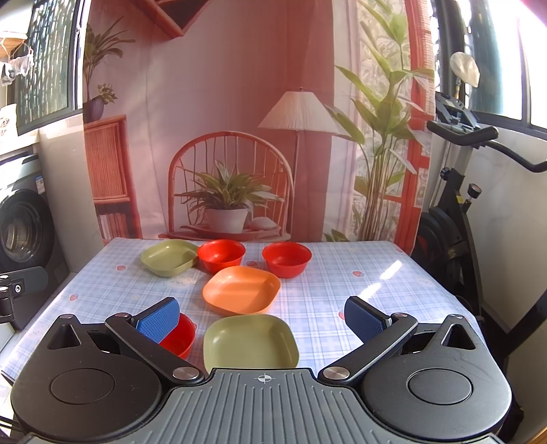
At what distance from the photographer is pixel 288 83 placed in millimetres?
644

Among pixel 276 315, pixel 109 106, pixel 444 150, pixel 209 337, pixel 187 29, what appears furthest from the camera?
pixel 444 150

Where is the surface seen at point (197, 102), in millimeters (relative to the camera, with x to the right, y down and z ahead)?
(-195, -405, 668)

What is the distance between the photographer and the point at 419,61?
0.58 m

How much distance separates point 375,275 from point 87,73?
1112 mm

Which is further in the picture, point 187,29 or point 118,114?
point 118,114

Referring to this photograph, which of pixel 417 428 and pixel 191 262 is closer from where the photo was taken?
pixel 417 428

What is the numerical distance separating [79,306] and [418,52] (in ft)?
4.01

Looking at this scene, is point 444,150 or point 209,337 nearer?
point 209,337

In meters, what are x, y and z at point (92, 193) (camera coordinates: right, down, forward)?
(-0.631, -0.167, 0.789)

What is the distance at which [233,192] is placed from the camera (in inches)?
31.61

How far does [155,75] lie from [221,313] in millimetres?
708

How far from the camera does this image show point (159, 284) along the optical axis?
0.56 meters

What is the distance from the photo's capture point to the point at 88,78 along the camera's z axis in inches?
23.43

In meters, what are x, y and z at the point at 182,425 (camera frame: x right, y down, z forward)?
(-0.016, 0.037, 0.039)

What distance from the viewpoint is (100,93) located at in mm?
626

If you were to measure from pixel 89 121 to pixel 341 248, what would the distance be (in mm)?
938

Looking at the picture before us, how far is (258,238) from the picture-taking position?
882mm

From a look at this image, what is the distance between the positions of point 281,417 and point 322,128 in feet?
2.56

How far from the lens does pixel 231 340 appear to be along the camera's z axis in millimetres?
414

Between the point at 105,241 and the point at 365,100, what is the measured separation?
106.3 cm

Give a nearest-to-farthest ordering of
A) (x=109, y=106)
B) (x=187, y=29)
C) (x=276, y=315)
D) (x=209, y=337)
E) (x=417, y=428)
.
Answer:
(x=417, y=428), (x=209, y=337), (x=276, y=315), (x=187, y=29), (x=109, y=106)

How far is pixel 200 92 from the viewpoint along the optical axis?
0.65 metres
